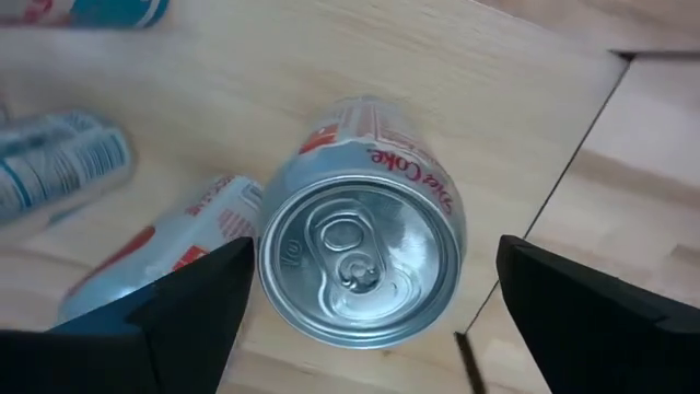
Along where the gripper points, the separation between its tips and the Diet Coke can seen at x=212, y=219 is 0.052 m.
